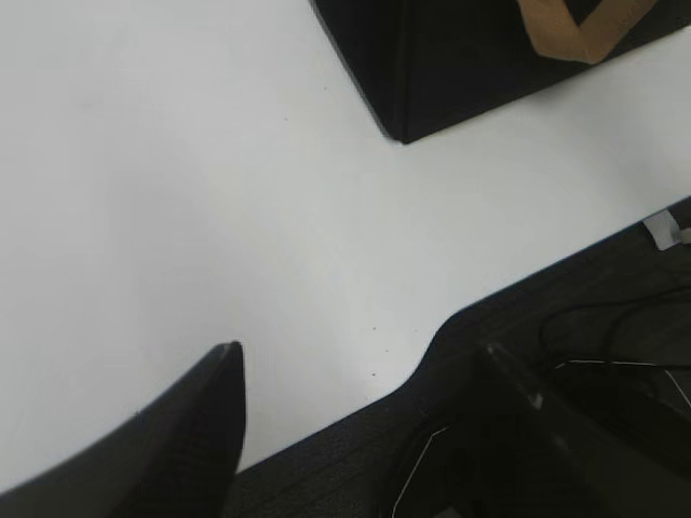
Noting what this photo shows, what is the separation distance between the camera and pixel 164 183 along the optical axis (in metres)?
0.351

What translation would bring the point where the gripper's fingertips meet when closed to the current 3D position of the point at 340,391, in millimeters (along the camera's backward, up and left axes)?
(-188, -55, 5)

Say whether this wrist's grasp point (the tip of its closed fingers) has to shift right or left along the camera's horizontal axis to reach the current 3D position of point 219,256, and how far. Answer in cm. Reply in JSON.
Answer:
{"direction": "left", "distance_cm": 8.2}

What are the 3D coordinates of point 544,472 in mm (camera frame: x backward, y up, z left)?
(-78, -34, -29)

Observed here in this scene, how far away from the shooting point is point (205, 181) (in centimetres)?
35.2

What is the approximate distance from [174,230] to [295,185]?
0.272 ft

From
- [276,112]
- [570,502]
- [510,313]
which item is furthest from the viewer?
[510,313]

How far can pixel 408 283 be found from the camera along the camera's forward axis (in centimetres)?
33.1

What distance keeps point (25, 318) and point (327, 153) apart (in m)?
0.212

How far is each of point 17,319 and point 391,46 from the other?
26.9 cm

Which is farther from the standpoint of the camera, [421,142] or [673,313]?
[673,313]

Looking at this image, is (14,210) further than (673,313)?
No

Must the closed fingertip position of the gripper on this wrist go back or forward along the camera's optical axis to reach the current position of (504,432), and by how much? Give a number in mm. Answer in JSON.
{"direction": "back", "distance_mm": 25}

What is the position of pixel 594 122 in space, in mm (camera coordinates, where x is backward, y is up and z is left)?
(-373, 83, -173)

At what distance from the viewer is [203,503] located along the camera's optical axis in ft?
0.302

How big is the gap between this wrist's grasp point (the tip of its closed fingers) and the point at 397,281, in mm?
214

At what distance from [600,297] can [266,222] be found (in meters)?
0.905

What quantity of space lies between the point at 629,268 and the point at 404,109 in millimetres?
927

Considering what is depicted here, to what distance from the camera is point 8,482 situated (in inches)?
11.40

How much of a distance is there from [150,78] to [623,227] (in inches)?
13.25

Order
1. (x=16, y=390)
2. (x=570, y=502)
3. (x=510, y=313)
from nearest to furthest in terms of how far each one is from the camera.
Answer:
(x=570, y=502), (x=16, y=390), (x=510, y=313)

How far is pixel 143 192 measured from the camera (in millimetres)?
349

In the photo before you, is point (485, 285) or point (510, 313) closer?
point (485, 285)

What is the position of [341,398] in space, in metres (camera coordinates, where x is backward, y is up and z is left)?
(-0.307, -0.091, 0.002)

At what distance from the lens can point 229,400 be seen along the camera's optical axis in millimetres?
106

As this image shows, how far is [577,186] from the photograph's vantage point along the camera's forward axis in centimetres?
35.6

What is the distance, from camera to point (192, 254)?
33.5 centimetres
